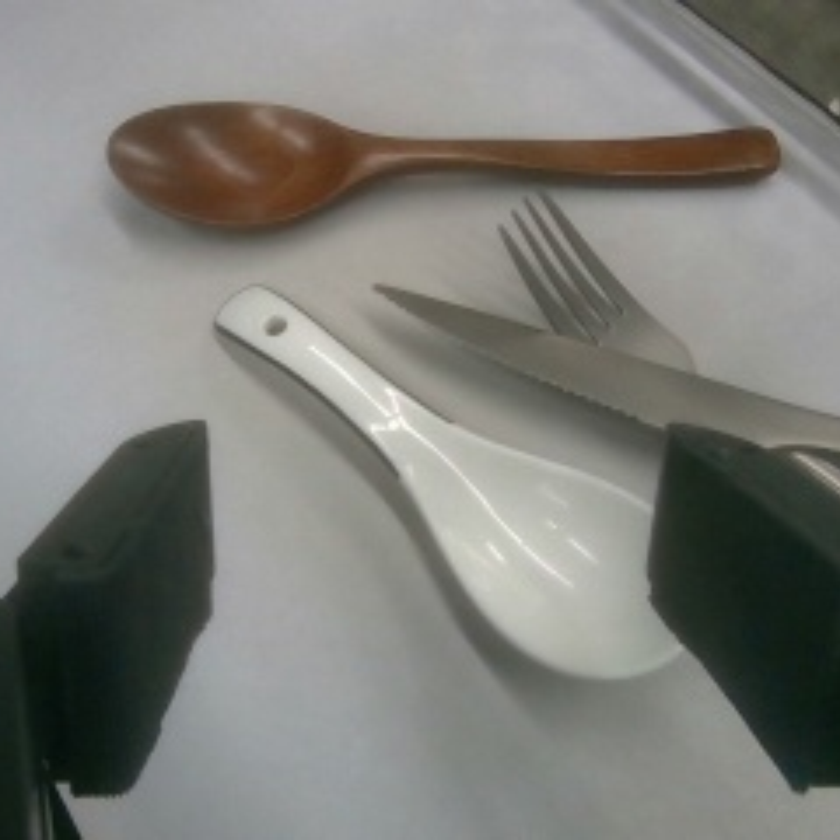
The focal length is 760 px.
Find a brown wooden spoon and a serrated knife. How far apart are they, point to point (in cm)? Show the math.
Brown wooden spoon: pixel (236, 166), depth ≈ 20.0 cm
Serrated knife: pixel (649, 393), depth ≈ 18.1 cm
Gap across the image ≈ 11.8 cm
Depth gap = 20.0 - 18.1 = 1.9 cm
Total distance = √(gap across the image² + depth gap²) = √(11.8² + 1.9²) = 12.0 cm
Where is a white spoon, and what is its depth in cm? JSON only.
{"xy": [540, 530], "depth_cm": 16.9}
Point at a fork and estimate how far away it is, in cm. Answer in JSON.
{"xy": [593, 309], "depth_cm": 19.5}
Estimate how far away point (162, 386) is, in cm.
19.6
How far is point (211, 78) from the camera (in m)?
0.23
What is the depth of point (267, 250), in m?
0.21
